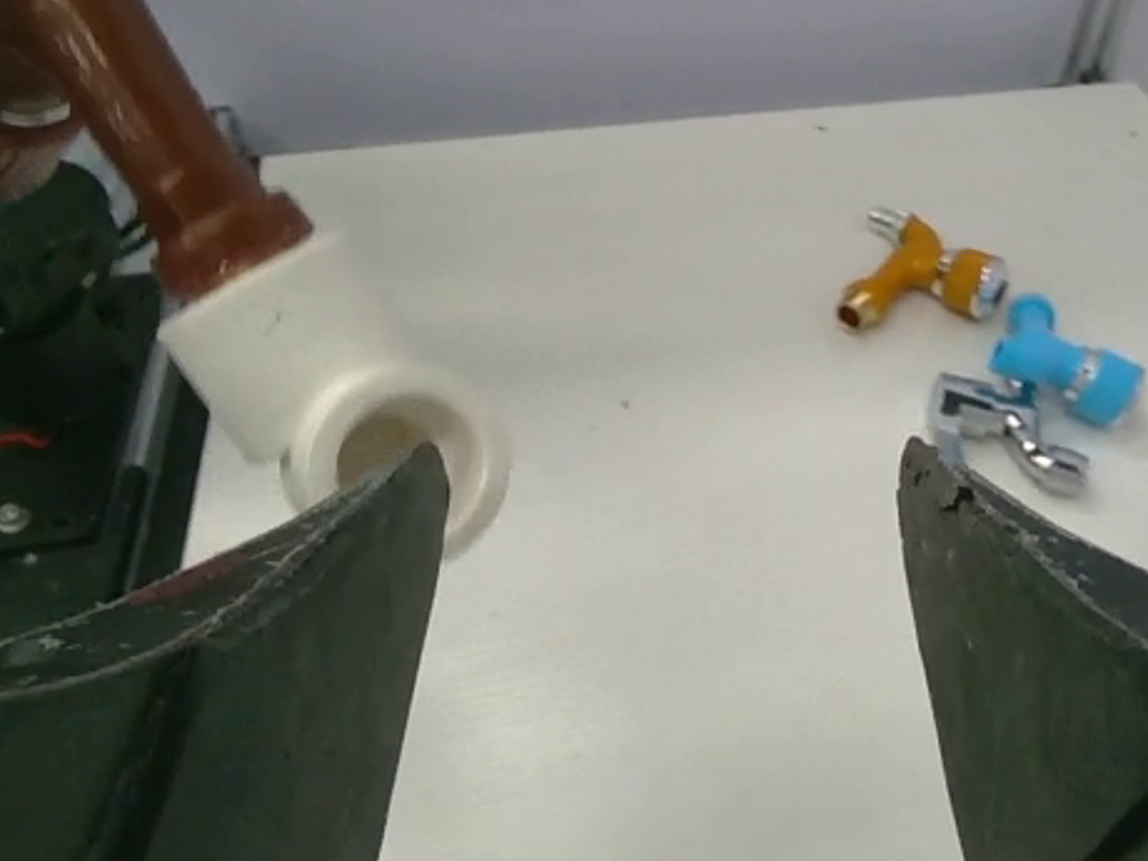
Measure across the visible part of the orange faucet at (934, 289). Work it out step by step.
Physical size: about 7.3 cm
Opposite edges: (876, 270), (995, 310)
Size in pixels = sqrt((995 - 876)^2 + (310 - 270)^2) = 126 px
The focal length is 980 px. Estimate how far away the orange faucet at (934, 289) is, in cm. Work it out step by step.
Distance = focal length * physical size / size in pixels = 980 * 7.3 / 126 = 56.8 cm
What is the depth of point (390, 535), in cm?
11.3
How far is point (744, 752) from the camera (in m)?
0.393
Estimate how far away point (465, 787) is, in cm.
38.0
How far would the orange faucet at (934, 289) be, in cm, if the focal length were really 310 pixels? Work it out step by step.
Distance = focal length * physical size / size in pixels = 310 * 7.3 / 126 = 18.0 cm
